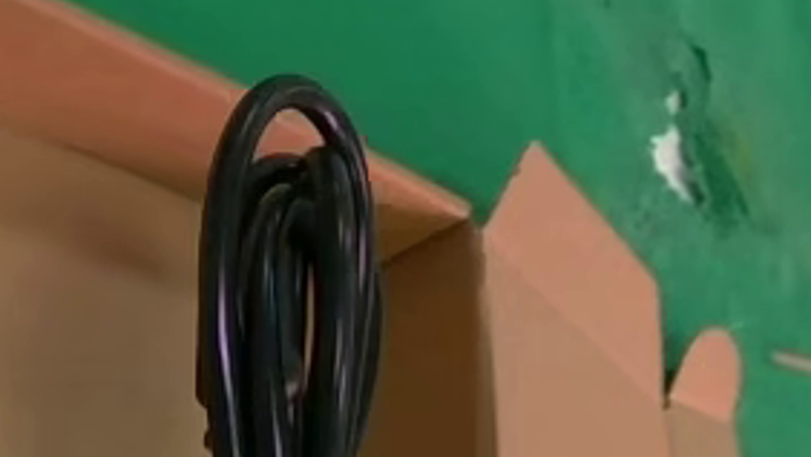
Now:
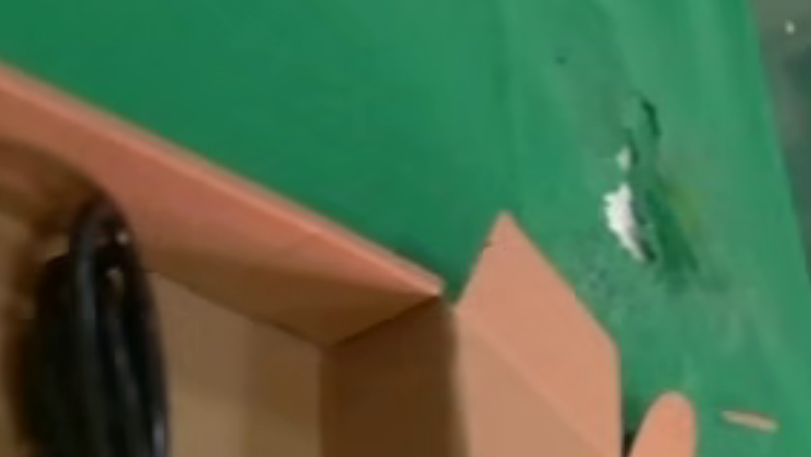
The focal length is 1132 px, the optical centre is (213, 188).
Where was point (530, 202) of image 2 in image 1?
[571, 140]
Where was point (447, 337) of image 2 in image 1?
[474, 260]
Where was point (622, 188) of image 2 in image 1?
[670, 131]
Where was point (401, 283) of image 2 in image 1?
[431, 206]
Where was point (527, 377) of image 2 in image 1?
[560, 304]
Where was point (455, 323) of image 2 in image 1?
[482, 246]
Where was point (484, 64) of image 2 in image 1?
[527, 7]
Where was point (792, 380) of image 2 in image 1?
out of view
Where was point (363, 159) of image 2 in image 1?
[400, 96]
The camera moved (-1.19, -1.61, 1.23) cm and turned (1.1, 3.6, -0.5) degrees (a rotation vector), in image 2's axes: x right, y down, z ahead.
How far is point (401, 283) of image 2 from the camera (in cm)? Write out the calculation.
Match in image 1: (431, 206)
Lens distortion: small
With the camera's turn undone = (431, 206) rotated by (-1.1, -3.6, 0.5) degrees = (358, 229)
Shift in y = 229 - 283 = -54 px
Pixels from centre = 229 - 188 = 41 px
Depth = (focal length * move down - pixels from centre * move ahead) / shift = (1132 * (-1.61) - 41 * 1.23) / (-54) = (-1822.52 - 50.43) / (-54) = -1872.95 / (-54) = 34.7 cm
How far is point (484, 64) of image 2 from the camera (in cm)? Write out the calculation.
Match in image 1: (527, 7)
Lens distortion: small
With the camera's turn undone = (527, 7) rotated by (-1.1, -3.6, 0.5) degrees = (452, 34)
Shift in x = 452 - 484 = -32 px
Pixels from centre = 452 - 213 = 239 px
Depth = (focal length * move right - pixels from centre * move ahead) / shift = (1132 * (-1.19) - 239 * 1.23) / (-32) = (-1347.08 - 293.97) / (-32) = -1641.05 / (-32) = 51.3 cm
